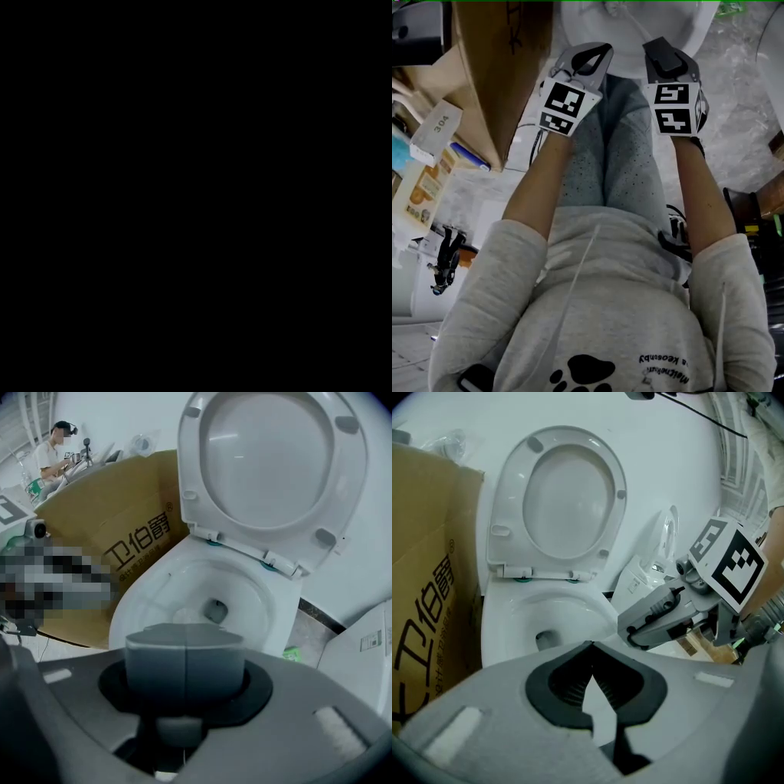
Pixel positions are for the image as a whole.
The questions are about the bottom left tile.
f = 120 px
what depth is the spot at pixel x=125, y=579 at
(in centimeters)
Roughly 35.2 cm from the viewpoint.
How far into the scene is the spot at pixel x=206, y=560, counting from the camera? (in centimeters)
It's 33.0 cm away.
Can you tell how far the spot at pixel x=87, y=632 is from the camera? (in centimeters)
The spot at pixel x=87, y=632 sits about 30.3 cm away.
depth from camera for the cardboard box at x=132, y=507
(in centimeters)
Maybe 25.2 cm.
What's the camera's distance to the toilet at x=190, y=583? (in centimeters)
Approximately 38.3 cm.
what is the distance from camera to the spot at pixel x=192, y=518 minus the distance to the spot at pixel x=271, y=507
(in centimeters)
Roughly 11.5 cm.
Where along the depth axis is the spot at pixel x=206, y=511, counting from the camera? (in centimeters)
The spot at pixel x=206, y=511 sits about 25.4 cm away.
